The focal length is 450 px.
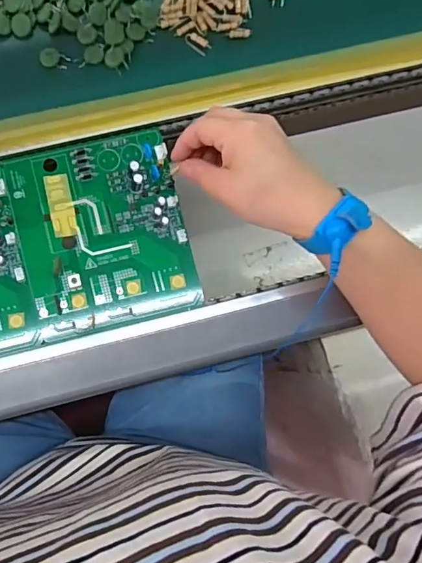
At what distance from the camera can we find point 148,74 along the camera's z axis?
399 mm

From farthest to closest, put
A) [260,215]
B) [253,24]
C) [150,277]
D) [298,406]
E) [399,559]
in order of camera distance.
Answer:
[298,406] → [253,24] → [150,277] → [260,215] → [399,559]

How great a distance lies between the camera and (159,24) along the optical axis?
1.331 ft

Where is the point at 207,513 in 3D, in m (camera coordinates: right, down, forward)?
(-0.004, 0.146, 0.278)

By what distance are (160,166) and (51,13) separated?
0.520 ft

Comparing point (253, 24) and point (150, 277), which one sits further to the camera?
point (253, 24)

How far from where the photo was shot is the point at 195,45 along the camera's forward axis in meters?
0.410

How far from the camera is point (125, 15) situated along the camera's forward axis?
1.310ft

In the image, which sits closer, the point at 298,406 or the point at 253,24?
the point at 253,24

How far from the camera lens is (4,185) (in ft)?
1.188

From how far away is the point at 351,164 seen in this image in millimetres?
587

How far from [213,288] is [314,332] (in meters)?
0.129

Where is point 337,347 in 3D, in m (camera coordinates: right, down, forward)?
(0.159, 0.091, 0.641)

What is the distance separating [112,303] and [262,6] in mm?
294

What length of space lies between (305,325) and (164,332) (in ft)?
0.388

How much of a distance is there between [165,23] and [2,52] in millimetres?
142

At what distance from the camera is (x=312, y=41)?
0.444 metres

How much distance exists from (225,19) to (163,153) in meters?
0.130

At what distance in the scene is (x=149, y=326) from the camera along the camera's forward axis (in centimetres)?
37.2

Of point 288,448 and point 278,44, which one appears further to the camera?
point 288,448

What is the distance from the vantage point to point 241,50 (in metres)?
0.422

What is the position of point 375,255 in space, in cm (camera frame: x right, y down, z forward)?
(11.2, -1.6, 35.6)

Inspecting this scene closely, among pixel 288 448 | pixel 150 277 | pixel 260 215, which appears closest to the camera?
pixel 260 215
